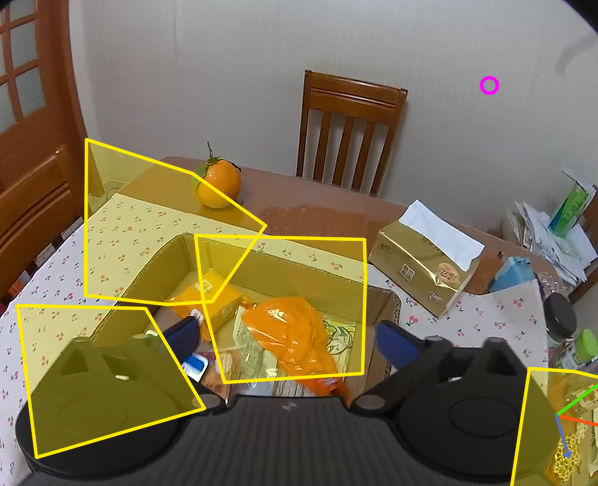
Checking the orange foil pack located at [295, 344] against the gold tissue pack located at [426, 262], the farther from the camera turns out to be the gold tissue pack.
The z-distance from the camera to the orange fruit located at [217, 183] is 16 inches.
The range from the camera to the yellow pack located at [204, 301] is 11 inches.
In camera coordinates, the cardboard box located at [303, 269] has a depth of 11 inches.
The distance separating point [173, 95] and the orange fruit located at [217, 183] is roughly 44 inches.
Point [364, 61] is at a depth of 32 inches.
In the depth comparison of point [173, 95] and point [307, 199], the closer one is point [307, 199].
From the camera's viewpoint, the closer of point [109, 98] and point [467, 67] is point [467, 67].
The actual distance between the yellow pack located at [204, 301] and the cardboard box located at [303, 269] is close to 4 inches.
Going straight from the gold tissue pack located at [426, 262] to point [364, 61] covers 35 inches.
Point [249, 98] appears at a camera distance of 41 inches.
